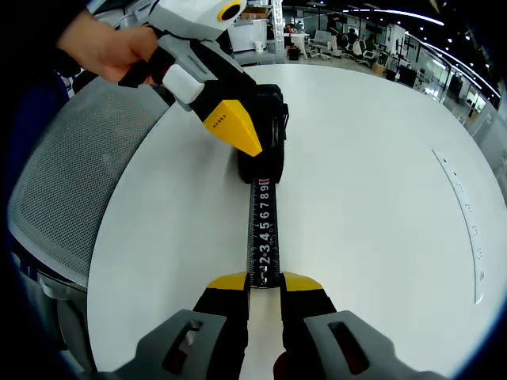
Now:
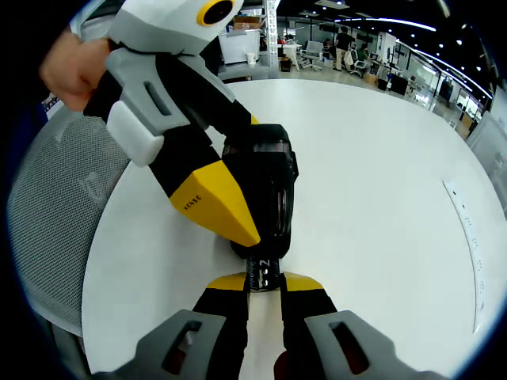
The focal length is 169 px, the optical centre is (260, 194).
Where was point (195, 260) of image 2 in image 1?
[209, 193]
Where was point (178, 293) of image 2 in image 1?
[192, 220]
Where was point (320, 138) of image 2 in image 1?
[316, 109]
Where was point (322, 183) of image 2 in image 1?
[316, 139]
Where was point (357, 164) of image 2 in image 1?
[347, 128]
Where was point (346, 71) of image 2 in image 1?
[355, 61]
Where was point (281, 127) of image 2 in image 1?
[276, 86]
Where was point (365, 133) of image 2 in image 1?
[358, 107]
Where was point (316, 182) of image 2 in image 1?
[310, 138]
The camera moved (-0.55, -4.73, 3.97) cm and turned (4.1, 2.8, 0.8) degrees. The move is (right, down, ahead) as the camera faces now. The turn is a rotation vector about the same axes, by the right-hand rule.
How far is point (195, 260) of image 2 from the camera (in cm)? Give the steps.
In image 1: (209, 193)
Lens distortion: too large to triangulate
Depth by eye: about 13.4 cm
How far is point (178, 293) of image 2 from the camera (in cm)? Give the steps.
In image 1: (192, 220)
Lens distortion: too large to triangulate
Depth by eye: about 11.5 cm
